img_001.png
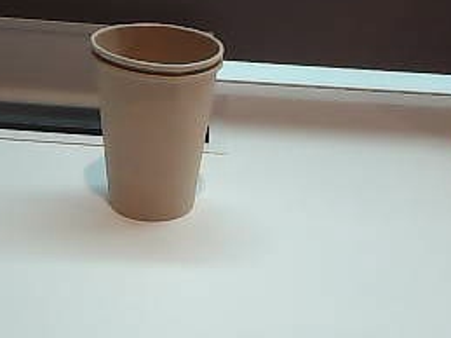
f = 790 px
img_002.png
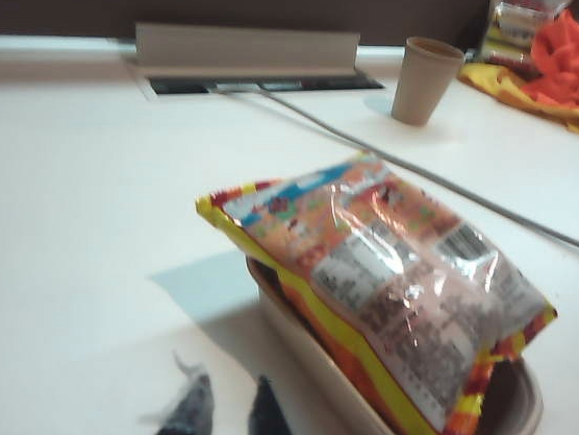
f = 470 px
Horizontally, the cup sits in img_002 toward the right.
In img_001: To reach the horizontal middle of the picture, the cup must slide right.
